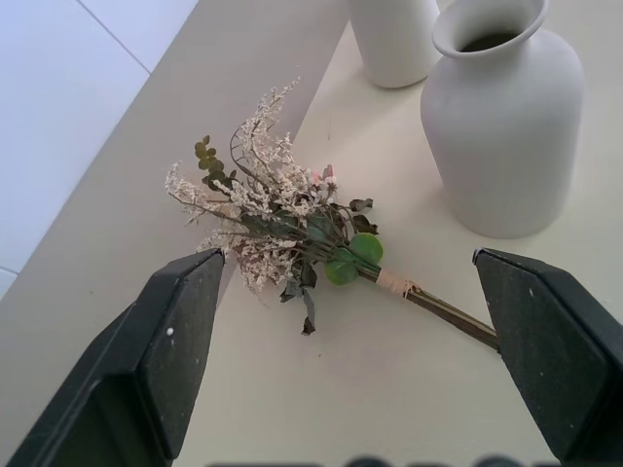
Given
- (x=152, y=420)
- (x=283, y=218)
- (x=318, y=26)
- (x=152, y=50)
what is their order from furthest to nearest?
(x=152, y=50) > (x=318, y=26) > (x=283, y=218) > (x=152, y=420)

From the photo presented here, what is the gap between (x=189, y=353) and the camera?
0.077 meters

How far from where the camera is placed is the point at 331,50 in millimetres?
454

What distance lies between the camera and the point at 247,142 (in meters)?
0.294

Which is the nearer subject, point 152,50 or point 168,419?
point 168,419

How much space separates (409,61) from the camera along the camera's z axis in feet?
1.120

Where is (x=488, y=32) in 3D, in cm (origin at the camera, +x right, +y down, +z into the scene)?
(8.5, -9.9, 18.2)

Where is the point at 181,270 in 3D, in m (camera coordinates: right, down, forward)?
(-0.028, 0.007, 0.081)

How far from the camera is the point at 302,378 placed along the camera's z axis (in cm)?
28.1

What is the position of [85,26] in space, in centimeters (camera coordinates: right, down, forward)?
(-34.9, -32.4, 57.9)

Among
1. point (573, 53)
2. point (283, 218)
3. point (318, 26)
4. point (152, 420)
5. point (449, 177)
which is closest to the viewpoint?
point (152, 420)

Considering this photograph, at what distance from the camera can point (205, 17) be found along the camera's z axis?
693 mm

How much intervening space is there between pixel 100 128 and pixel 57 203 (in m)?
0.138

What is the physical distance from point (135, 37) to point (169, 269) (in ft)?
2.356

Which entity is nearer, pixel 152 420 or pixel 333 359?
pixel 152 420

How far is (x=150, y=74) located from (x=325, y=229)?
1.910 ft

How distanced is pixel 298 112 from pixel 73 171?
39.1cm

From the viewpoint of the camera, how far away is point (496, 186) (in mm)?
208

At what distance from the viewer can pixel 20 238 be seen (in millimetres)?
543

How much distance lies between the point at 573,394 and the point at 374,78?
1.172 ft

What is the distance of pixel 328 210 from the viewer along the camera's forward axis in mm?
283
